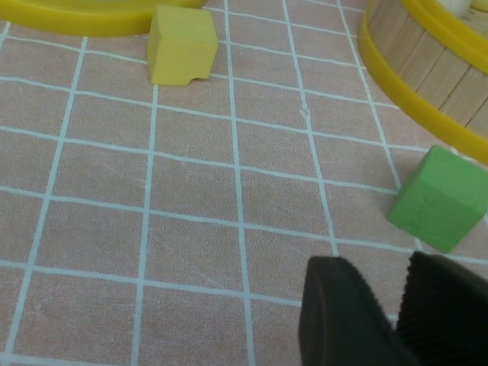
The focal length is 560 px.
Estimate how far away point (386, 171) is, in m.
0.346
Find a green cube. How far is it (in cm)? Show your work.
Location: (441, 199)
Edges: (420, 240), (466, 159)
Span in the image = sqrt((466 - 420)^2 + (240 - 159)^2) = 93 px
True span ≈ 5.0 cm
Depth = focal length * true span / span in the image = 560 * 5.0 / 93 = 30.1 cm
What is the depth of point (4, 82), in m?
0.337
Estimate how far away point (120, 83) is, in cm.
35.7
